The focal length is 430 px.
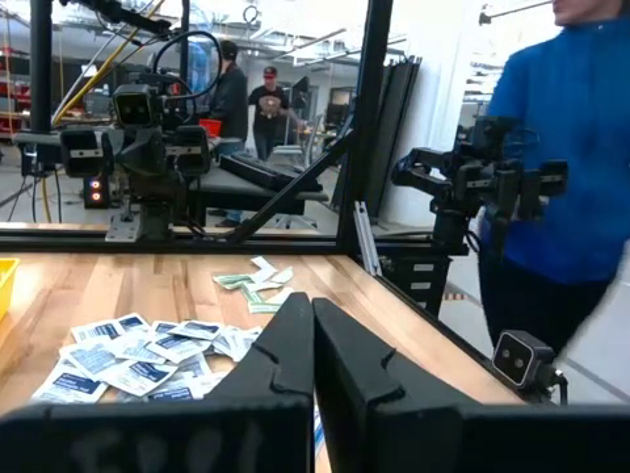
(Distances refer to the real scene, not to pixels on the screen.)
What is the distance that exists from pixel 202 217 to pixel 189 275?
9.35 inches

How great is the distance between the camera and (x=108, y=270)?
20.11 inches

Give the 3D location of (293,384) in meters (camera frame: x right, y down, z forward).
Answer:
(-0.003, 0.022, 0.063)

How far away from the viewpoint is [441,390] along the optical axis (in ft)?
0.209

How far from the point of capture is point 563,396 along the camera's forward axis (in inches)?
15.59

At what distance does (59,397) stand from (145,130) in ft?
1.067

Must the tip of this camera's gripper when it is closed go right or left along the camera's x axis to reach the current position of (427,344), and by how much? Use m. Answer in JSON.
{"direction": "right", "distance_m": 0.116}

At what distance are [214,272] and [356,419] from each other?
1.656 ft

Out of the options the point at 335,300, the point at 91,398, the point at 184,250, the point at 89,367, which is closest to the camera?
the point at 91,398

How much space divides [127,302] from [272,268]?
8.03 inches

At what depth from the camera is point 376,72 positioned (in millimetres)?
658

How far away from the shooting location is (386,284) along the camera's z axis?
23.15 inches

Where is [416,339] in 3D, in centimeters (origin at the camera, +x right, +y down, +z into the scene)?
(10.6, 10.9, 46.0)

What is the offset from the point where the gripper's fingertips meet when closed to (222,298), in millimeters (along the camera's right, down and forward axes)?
(-108, 52, 373)

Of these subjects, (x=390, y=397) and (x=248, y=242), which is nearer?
(x=390, y=397)

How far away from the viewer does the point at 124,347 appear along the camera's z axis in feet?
1.187

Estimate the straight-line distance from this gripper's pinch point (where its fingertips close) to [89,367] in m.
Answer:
0.303

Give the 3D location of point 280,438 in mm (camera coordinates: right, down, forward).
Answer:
(-3, 17, 36)

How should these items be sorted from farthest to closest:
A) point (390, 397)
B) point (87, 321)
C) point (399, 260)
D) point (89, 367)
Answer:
point (399, 260)
point (87, 321)
point (89, 367)
point (390, 397)

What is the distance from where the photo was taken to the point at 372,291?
1.858ft

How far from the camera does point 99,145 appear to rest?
52.2 cm

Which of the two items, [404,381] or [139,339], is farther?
[139,339]

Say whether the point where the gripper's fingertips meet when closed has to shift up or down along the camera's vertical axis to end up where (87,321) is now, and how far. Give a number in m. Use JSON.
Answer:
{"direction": "down", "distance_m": 0.063}

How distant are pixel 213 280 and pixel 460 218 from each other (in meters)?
0.397

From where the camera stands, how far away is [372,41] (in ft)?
2.107

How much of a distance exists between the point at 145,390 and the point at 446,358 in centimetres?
28.7

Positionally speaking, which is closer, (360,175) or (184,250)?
(184,250)
